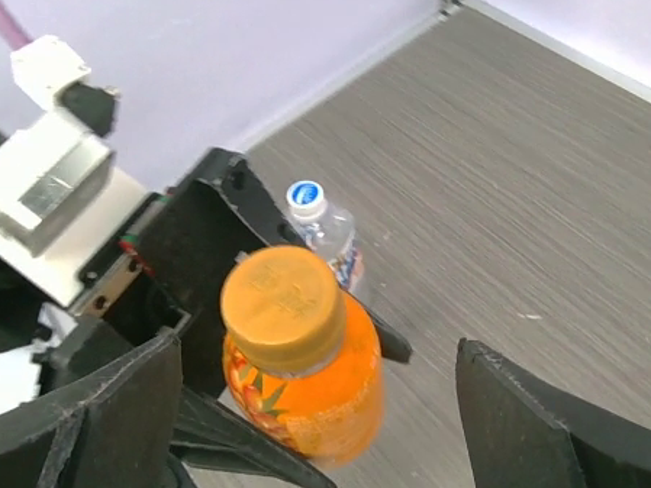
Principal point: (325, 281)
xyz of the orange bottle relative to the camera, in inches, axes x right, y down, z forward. (-0.3, 0.9, 7.2)
